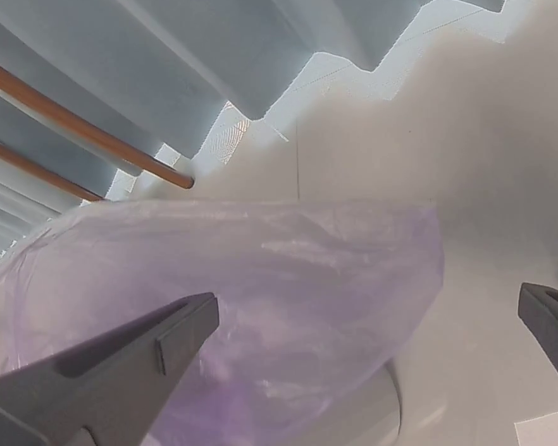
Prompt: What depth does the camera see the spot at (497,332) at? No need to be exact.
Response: 27cm

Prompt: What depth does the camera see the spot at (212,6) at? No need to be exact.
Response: 40cm

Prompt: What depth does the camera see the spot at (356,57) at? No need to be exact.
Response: 43cm

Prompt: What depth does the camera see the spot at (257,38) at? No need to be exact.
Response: 46cm

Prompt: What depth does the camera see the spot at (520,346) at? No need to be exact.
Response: 26cm

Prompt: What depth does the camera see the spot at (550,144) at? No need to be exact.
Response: 27cm

